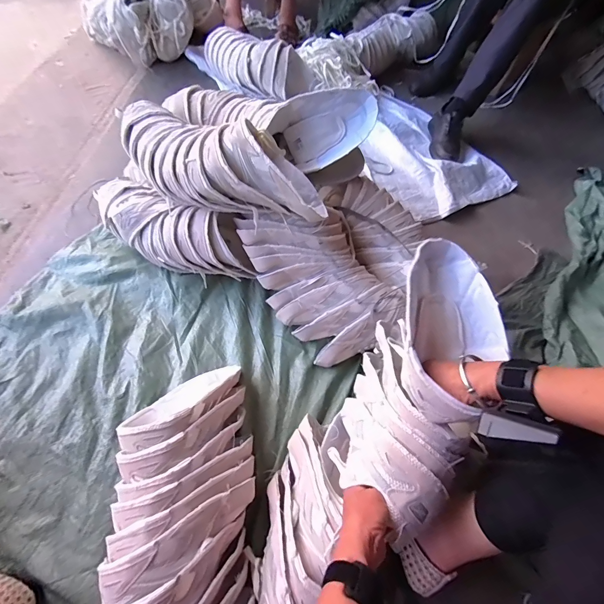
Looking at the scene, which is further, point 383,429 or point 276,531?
point 276,531

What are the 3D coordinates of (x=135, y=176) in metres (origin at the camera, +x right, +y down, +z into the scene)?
(-0.415, -0.312, 0.856)

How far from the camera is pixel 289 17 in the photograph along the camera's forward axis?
1485 millimetres

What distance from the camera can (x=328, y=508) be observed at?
1.582 feet

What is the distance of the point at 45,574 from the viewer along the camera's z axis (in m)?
0.514

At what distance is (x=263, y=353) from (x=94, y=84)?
4.083 ft

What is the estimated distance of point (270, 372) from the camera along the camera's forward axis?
0.731 meters

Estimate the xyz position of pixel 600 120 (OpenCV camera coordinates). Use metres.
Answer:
(1.565, -0.956, 1.805)

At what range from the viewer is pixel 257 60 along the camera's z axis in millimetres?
1161

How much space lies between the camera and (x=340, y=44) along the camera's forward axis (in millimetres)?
1271

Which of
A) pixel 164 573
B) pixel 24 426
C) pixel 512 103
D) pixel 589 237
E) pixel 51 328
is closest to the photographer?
pixel 164 573

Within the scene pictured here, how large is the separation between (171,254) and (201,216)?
107 millimetres

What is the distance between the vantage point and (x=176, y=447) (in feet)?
1.704

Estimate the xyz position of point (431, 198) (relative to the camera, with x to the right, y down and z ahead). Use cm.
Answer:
(41.4, -33.0, 110.0)

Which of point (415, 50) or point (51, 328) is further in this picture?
point (415, 50)

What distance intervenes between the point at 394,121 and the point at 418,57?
20.98 inches

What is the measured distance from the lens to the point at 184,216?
717 mm

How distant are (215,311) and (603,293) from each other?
979 millimetres

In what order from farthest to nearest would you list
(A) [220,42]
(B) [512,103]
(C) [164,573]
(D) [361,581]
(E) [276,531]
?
(B) [512,103] → (A) [220,42] → (E) [276,531] → (C) [164,573] → (D) [361,581]

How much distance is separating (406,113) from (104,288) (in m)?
1.226

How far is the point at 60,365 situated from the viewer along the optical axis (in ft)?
2.286

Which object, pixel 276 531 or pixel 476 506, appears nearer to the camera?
pixel 476 506

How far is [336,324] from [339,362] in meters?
0.086
